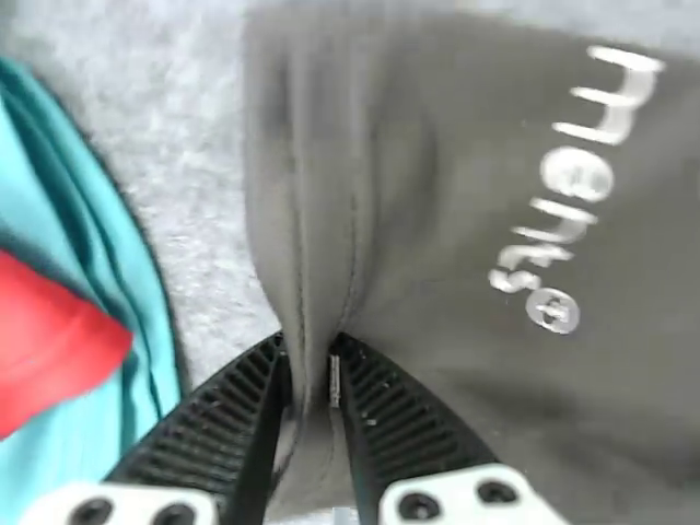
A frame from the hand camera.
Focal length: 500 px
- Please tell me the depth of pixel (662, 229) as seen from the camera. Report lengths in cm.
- Close to 12.8 cm.
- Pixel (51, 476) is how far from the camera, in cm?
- 15.8 cm from the camera.
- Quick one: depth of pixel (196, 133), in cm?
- I'd say 12.9 cm.
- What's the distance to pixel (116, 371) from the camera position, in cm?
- That's 14.7 cm.
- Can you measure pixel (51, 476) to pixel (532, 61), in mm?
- 183 mm
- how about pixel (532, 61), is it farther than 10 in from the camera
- No
